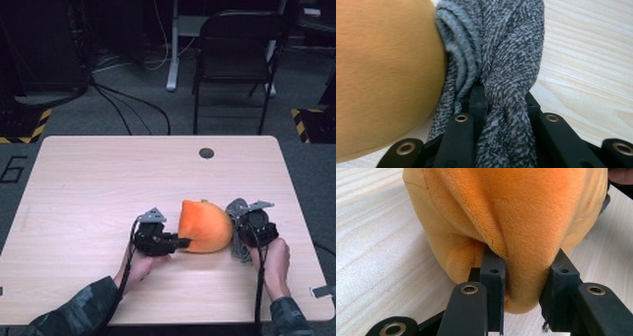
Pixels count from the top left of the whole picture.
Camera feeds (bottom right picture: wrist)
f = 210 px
The spot at (506, 250) from the orange plush at (515, 202), distance? Round it.
about 0.02m
Quick one: the orange plush at (515, 202) nearer the lens than the spot at (355, 222)?
yes
how far apart the spot at (500, 184) and the spot at (414, 272)
Round it.
about 0.09m
